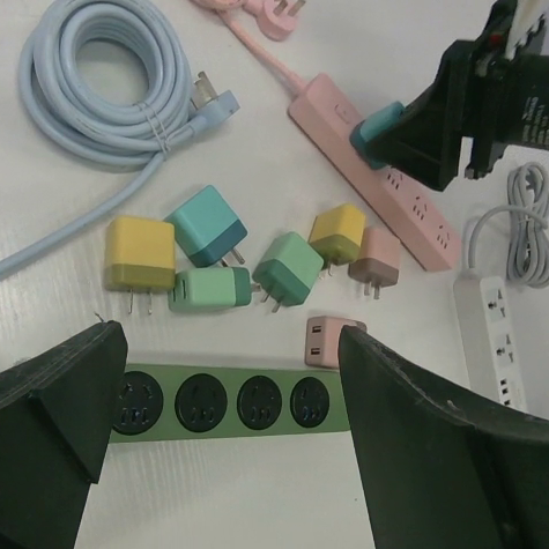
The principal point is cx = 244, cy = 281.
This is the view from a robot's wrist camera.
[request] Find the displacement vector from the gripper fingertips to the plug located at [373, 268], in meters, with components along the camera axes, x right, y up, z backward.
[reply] (0.118, 0.028, -0.245)
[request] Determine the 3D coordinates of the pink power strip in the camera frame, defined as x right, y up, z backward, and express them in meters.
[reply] (0.065, 0.145, -0.381)
